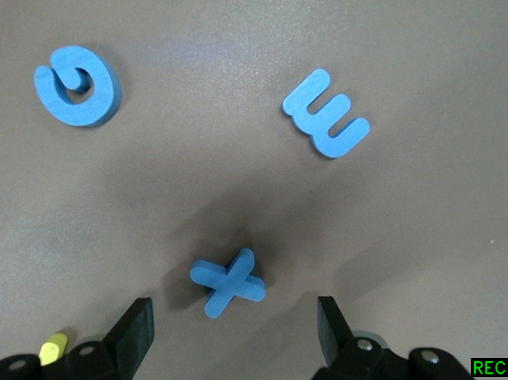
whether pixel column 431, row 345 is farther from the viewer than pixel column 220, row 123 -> Yes
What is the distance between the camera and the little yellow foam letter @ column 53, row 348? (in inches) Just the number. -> 6.0
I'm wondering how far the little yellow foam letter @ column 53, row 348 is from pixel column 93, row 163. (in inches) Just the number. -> 3.7
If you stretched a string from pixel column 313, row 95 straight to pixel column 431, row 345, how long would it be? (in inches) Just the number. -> 6.0
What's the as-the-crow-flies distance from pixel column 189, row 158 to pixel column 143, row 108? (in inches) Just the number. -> 1.2
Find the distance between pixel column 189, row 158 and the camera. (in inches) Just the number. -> 5.7
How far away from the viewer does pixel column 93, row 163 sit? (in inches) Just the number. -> 5.6
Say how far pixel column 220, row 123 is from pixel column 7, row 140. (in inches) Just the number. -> 3.8
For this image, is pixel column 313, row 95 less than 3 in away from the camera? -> No
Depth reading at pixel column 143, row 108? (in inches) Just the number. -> 5.5
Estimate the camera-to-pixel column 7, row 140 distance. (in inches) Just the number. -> 5.5
